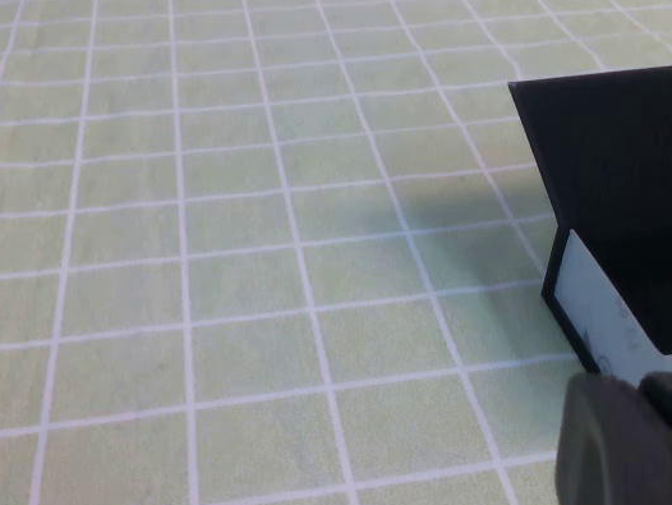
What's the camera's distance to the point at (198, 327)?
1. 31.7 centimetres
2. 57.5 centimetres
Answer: 1. 31.7 centimetres
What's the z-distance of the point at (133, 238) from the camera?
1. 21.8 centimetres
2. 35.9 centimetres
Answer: 2. 35.9 centimetres
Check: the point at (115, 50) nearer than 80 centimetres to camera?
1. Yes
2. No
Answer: 1. Yes
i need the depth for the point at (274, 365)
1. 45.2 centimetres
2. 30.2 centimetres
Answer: 2. 30.2 centimetres
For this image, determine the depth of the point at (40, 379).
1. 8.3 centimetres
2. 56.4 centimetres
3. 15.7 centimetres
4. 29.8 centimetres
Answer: 4. 29.8 centimetres
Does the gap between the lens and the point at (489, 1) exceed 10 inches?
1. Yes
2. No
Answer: 1. Yes
